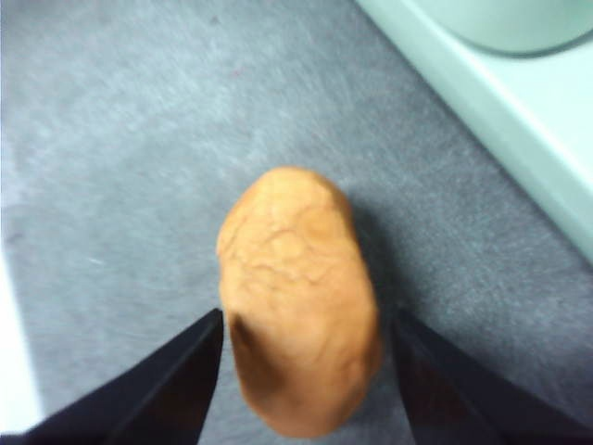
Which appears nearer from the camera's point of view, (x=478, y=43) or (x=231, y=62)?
(x=478, y=43)

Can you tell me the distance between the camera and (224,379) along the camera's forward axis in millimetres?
167

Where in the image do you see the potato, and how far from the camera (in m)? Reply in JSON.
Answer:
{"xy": [296, 297], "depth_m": 0.107}

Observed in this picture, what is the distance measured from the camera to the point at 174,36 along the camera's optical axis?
0.800ft

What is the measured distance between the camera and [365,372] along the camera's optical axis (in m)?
0.103

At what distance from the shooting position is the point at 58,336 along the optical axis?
18.8 cm

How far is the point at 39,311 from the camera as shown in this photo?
19.5 centimetres

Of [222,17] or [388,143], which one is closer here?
[388,143]

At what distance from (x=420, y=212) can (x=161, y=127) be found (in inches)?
5.50

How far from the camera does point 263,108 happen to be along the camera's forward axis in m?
0.212

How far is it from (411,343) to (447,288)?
0.235 feet

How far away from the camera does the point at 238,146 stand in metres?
0.207

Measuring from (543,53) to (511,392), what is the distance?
102 mm

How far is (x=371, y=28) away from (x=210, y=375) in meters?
0.186

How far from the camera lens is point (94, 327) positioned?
186 mm

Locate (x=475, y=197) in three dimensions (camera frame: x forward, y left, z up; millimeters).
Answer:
(173, -71, 10)

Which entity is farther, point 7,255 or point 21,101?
point 21,101

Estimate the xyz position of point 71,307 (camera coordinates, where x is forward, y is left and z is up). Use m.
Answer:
(0.192, 0.106, -0.039)
